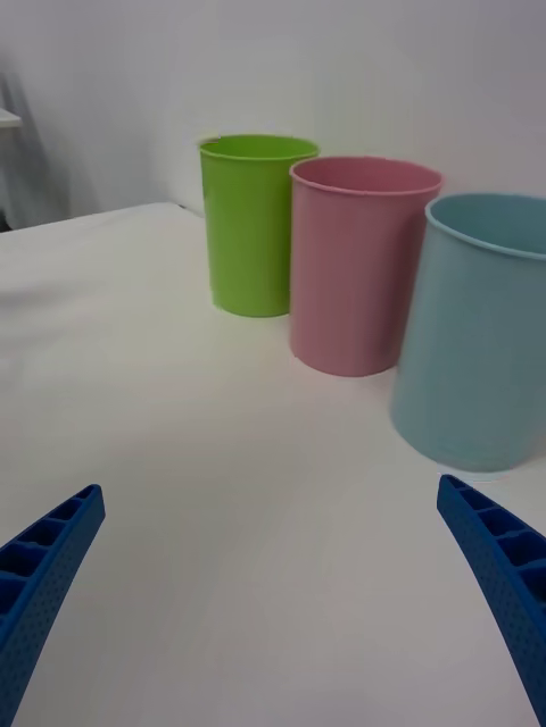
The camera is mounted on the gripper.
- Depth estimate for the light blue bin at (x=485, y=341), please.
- 35.2 centimetres
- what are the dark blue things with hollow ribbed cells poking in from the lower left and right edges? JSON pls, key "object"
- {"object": "gripper fingers"}
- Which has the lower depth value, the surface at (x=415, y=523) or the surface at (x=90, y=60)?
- the surface at (x=415, y=523)
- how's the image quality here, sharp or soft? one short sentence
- The image is a bit soft, with smeared fine detail.
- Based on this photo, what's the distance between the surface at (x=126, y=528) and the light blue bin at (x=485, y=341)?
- 33.1 centimetres
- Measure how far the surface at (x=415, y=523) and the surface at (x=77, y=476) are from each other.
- 31.0 centimetres
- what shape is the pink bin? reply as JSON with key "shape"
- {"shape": "cylindrical, slightly tapered toward the base"}
